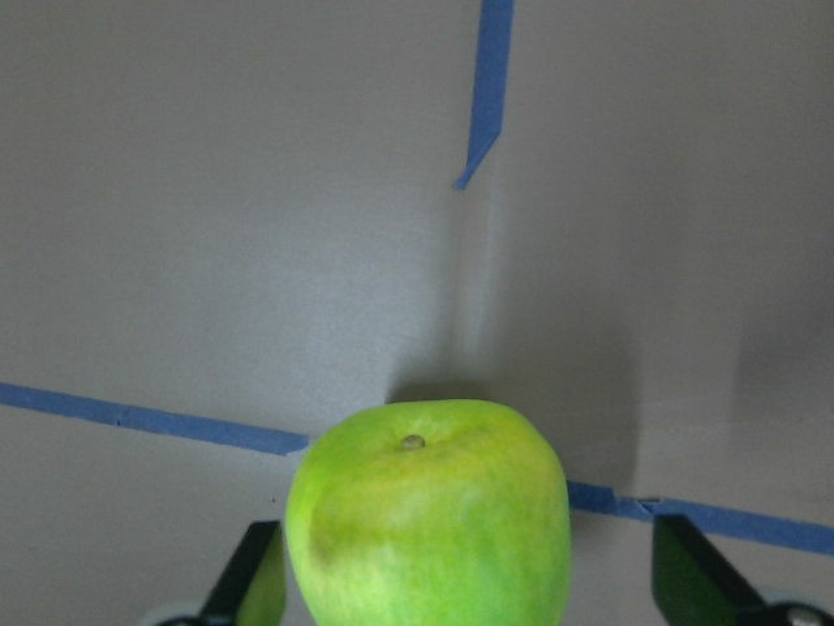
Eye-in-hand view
Could you estimate how far the green apple is from the fingertips of the gripper?
Answer:
1.8 centimeters.
